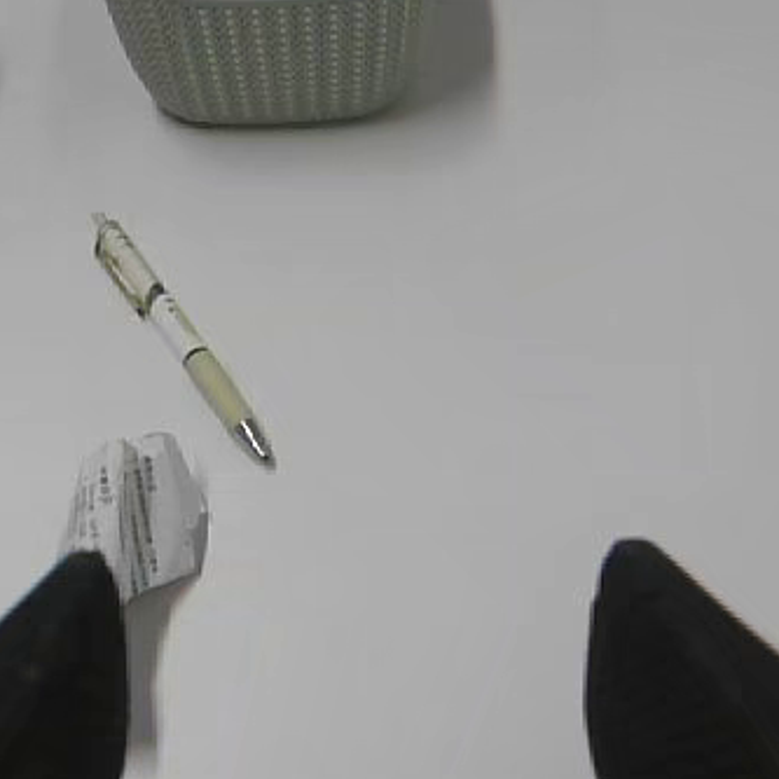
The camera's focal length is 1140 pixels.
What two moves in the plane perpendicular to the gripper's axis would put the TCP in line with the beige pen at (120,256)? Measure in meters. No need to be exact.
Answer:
left 0.09, down 0.07
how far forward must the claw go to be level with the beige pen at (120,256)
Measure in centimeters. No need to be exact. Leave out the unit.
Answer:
34
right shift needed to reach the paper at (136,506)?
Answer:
No.
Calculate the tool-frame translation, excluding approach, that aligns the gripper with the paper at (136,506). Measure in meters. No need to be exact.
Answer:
left 0.07, down 0.11
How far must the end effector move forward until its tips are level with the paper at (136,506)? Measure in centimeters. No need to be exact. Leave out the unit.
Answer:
22
